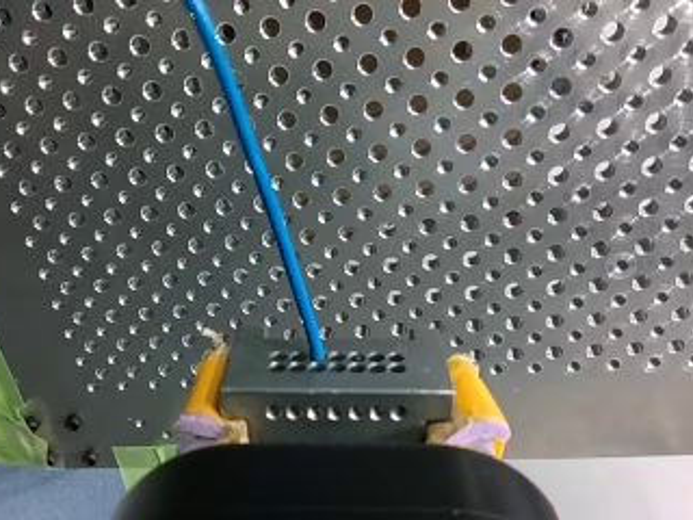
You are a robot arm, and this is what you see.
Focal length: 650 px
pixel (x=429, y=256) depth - 33.2 centimeters.
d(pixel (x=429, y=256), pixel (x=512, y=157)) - 6.4 centimeters.
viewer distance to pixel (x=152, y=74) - 29.8 centimeters.
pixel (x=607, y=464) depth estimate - 38.5 centimeters.
